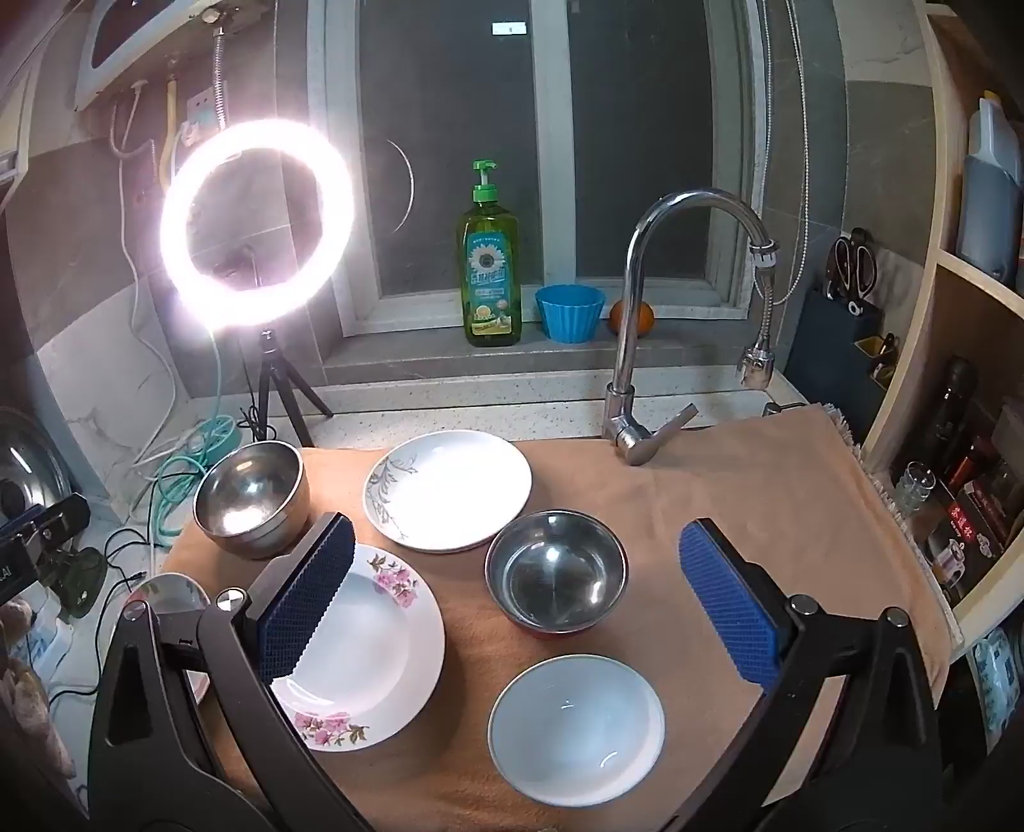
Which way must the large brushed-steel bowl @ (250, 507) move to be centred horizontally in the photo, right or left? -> Right
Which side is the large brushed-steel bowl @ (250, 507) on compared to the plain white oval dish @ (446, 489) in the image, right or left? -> Left
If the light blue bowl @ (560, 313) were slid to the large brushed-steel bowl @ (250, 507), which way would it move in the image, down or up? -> Down
